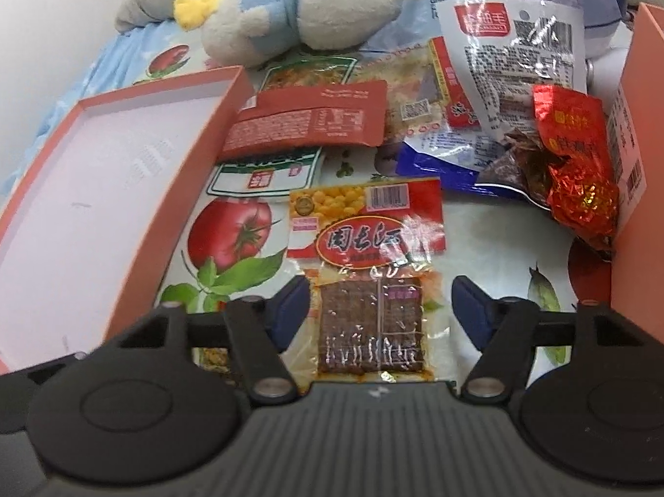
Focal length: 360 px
Work out how far the shiny red wrapper at [579, 168] is from the camera's viewpoint. Give it in inches. No need to be exact. (Use "absent" if it's out of view.)
I'd say 7 in.
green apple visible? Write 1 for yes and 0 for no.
0
Where in the image do you see a barcode, and how far from the camera (in inches)? (Use "absent" if it's out of view.)
[547, 34], 8 in
Locate a red label with one point. (Use "absent" if it's out of view.)
[365, 231]
Give a pixel on a red flat pouch, and its distance along the optical axis in inches. (Use "absent" if it's out of view.)
[311, 115], 10 in
